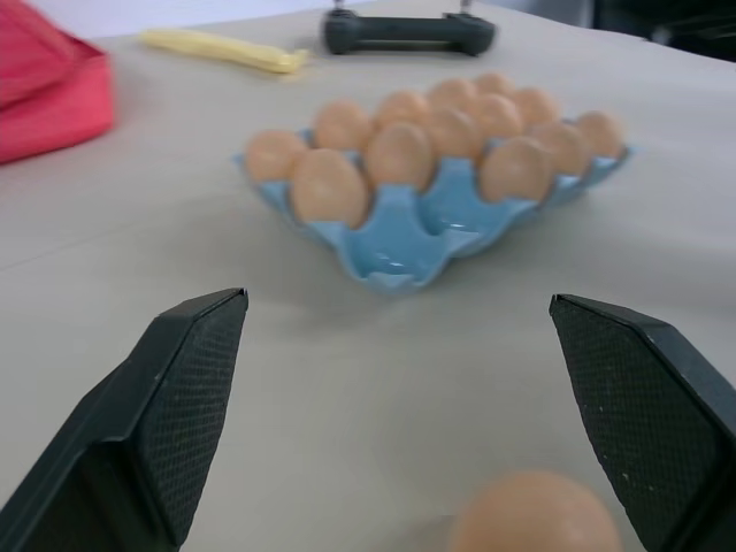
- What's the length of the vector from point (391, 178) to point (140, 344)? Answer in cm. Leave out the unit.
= 17.4
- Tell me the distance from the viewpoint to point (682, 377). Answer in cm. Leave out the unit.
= 6.3
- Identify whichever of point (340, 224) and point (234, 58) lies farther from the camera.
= point (234, 58)
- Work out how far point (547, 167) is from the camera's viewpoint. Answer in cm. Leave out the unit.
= 23.9
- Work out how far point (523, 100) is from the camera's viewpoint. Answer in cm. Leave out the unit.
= 29.2
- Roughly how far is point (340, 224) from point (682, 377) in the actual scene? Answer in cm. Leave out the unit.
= 16.7
